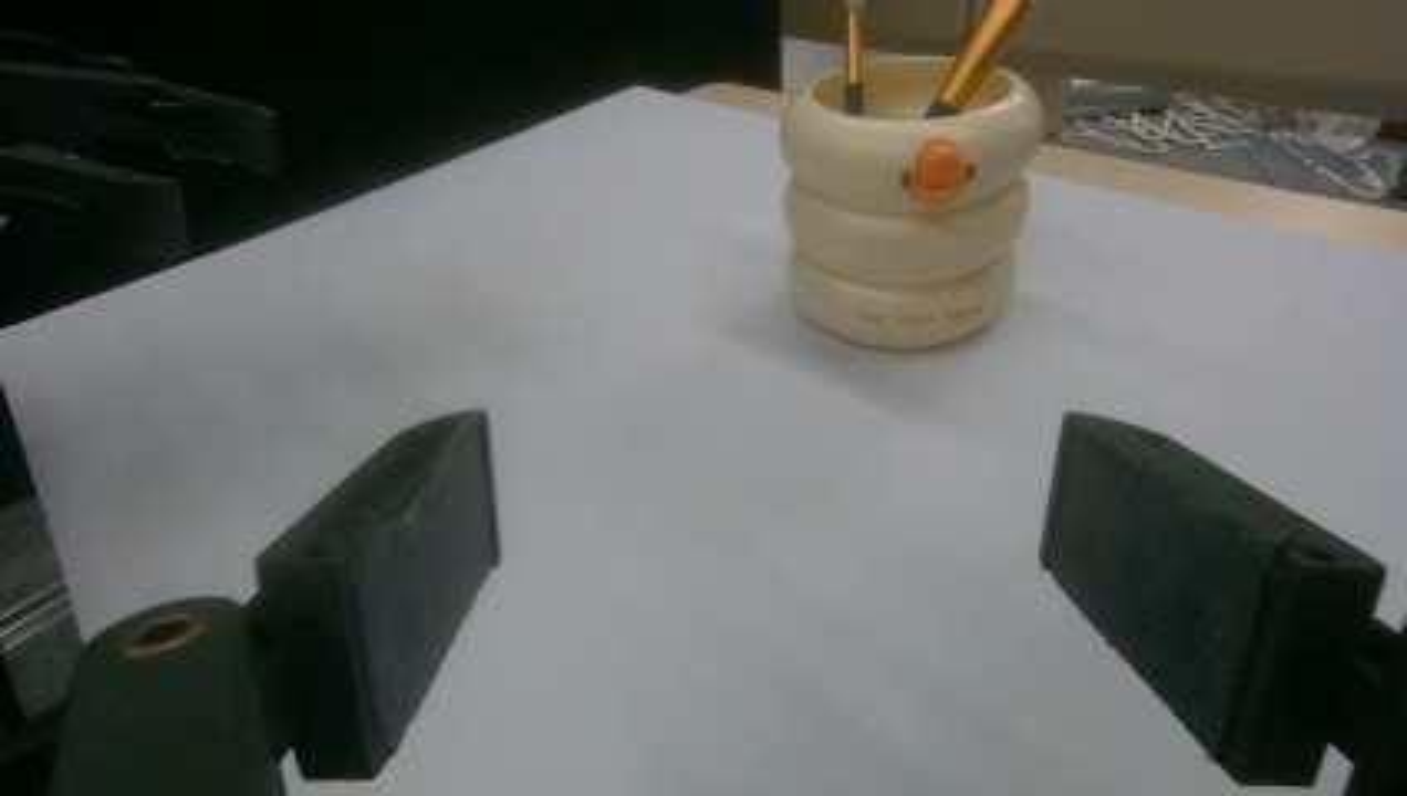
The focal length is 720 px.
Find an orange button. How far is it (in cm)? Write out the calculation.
Position in the image: (934, 180)
Endpoints: (919, 157), (956, 194)
Apparent size = √((956 − 919)² + (194 − 157)²) = 52 px
Physical size ≈ 1.9 cm
Depth = focal length × physical size ÷ apparent size = 720 × 1.9 ÷ 52 = 26.3 cm
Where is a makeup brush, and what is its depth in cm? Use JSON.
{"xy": [980, 58], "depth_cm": 28.7}
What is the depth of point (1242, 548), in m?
0.07
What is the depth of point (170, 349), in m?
0.38
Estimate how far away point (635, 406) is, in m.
0.31
